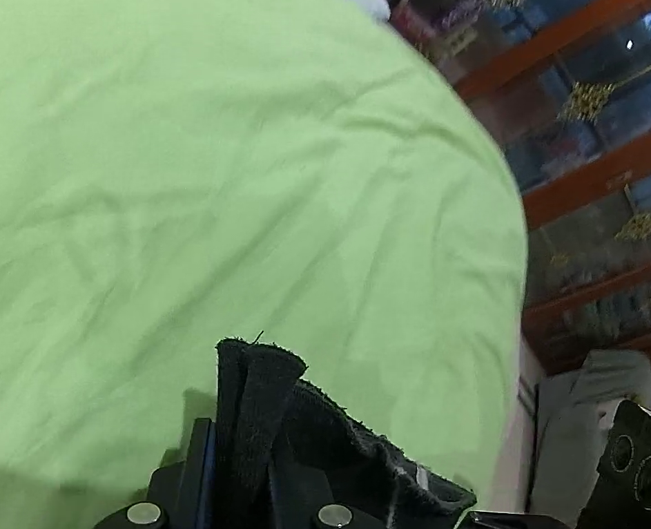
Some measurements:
[request] Work out how far pixel (414, 387) is from pixel (440, 63). (Unit: millimetres)
[reply] The actual distance between pixel (414, 387) and pixel (440, 63) is close to 2315 millimeters.
[request] From where this photo was taken, how far away is pixel (440, 63) in millimetres?
[reply] The camera is separated from pixel (440, 63) by 2137 millimeters.
[request] Measure the straight-line distance from pixel (315, 68) to pixel (549, 162). (Unit: millimetres)
[reply] The straight-line distance between pixel (315, 68) and pixel (549, 162) is 2264 millimeters.
[request] In the actual world, pixel (92, 138) is how far from pixel (426, 441) in millimetres?
[reply] The actual distance between pixel (92, 138) and pixel (426, 441) is close to 257 millimeters.
[request] Depth to pixel (315, 68), please. (Unit: millimetres)
[reply] Pixel (315, 68) sits 324 millimeters from the camera.
